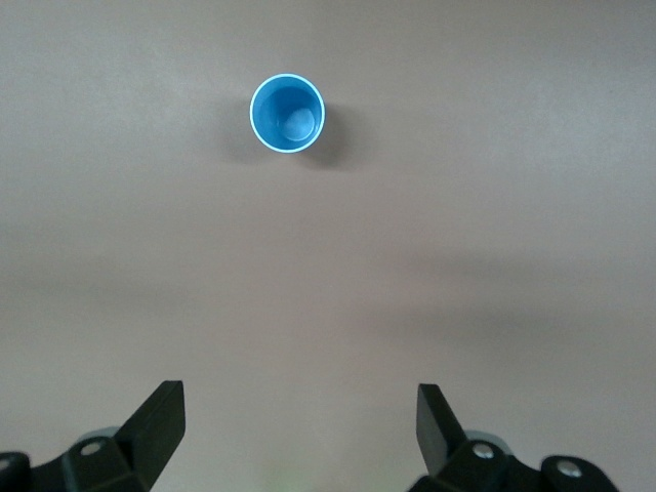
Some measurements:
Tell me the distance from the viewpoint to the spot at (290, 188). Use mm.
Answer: That's 530 mm.
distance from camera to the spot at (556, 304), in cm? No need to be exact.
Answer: Looks like 56 cm.
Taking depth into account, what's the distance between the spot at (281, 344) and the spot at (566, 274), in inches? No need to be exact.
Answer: Roughly 16 in.
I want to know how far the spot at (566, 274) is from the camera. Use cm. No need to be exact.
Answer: The camera is 55 cm from the spot at (566, 274).
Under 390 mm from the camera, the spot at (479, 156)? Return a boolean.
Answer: false
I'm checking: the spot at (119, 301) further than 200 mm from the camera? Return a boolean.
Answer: true
